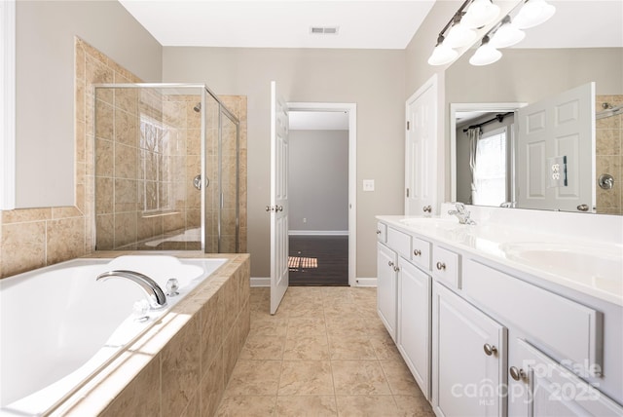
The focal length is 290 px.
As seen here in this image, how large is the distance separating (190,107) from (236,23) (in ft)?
3.46

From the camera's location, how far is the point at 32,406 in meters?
0.60

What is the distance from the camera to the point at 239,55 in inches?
122

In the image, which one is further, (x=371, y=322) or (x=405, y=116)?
(x=405, y=116)

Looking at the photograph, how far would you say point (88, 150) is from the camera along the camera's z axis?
2012mm

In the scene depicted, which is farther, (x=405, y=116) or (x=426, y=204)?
(x=405, y=116)

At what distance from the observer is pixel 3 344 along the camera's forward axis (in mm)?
1182

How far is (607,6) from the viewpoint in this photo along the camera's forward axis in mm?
1021

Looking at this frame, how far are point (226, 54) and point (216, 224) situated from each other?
6.25ft

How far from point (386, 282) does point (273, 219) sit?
1052 millimetres

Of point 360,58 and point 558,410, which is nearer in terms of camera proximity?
point 558,410

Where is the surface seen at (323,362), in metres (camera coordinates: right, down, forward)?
(0.07, 0.93, 1.72)

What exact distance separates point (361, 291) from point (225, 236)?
1.49m

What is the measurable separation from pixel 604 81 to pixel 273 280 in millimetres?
2239

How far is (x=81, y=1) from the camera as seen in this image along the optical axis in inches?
77.1

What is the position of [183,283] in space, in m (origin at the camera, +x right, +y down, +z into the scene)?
(-0.72, 0.42, 1.60)

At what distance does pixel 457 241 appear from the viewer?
42.4 inches

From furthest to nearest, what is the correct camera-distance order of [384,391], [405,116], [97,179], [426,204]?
[405,116], [426,204], [97,179], [384,391]

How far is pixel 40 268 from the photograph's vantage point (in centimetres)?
161

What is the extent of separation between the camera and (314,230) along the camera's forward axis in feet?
22.4

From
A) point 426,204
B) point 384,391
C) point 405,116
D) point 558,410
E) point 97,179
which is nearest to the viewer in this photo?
point 558,410

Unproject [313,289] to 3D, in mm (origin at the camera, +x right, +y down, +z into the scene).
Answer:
(26, 865, 3045)

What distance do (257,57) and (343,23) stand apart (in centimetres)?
98
